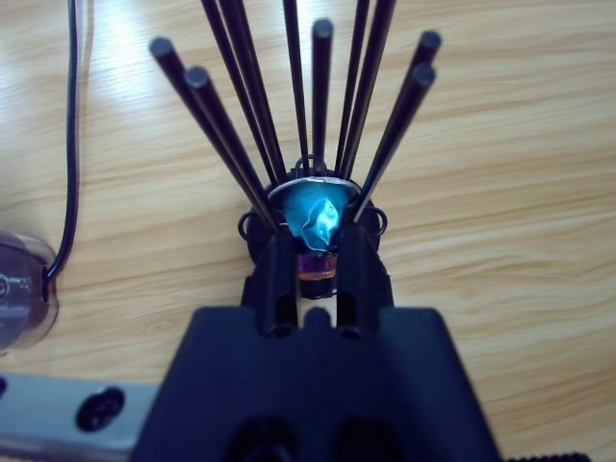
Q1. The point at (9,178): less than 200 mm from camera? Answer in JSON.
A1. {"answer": false}

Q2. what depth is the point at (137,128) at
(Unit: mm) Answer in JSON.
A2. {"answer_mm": 260}

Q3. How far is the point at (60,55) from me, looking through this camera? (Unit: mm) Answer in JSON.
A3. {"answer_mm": 275}

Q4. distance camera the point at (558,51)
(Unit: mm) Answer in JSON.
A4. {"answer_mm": 274}

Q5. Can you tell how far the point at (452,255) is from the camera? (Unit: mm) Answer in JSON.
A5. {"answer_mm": 240}

